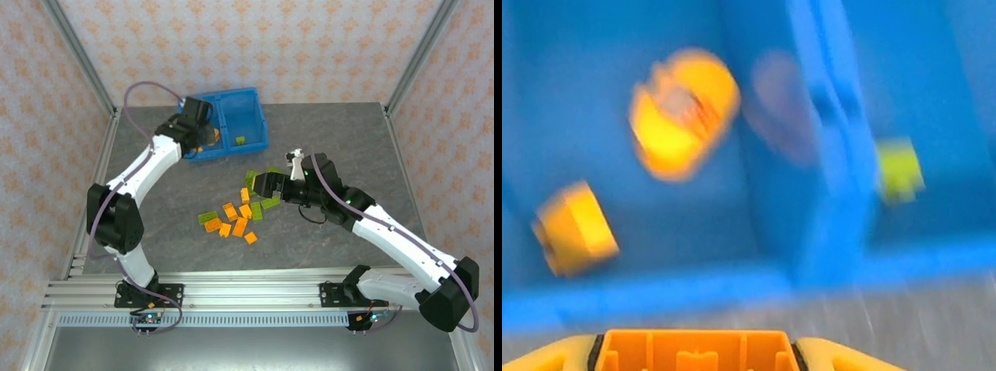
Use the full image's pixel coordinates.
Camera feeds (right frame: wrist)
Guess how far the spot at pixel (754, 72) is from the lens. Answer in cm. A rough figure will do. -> The camera is 27 centimetres from the spot at pixel (754, 72).
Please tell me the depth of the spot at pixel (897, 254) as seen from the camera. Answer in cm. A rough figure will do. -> That's 26 centimetres.
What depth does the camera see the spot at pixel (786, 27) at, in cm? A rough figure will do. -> I'd say 22 centimetres.
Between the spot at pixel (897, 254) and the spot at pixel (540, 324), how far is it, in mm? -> About 161 millimetres, straight-line.
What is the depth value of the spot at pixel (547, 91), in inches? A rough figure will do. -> The camera is 12 inches from the spot at pixel (547, 91).
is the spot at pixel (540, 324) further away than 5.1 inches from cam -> yep
